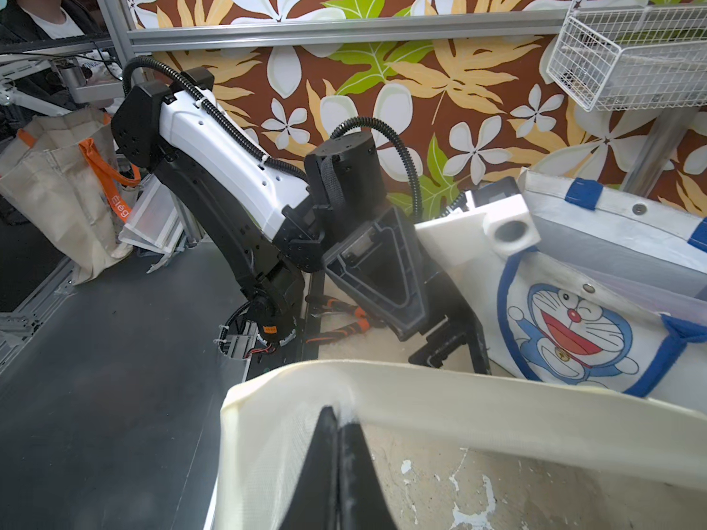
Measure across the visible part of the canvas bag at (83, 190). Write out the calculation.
Actual size ≈ 29.6 cm
Endpoints: (27, 125), (118, 231)
Size in the image = √((118 - 27)² + (231 - 125)²) = 140 px
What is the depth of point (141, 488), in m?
0.41
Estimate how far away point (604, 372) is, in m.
0.39
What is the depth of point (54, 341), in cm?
58.0
